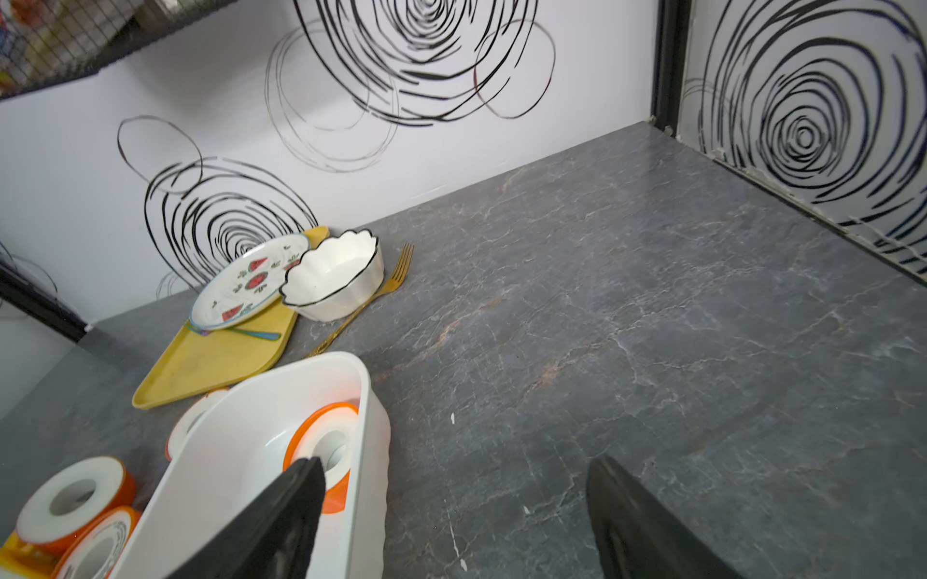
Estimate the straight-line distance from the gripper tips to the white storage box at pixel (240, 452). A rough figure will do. About 28 cm.
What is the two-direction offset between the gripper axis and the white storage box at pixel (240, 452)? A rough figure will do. Left: 19 cm, down: 16 cm.
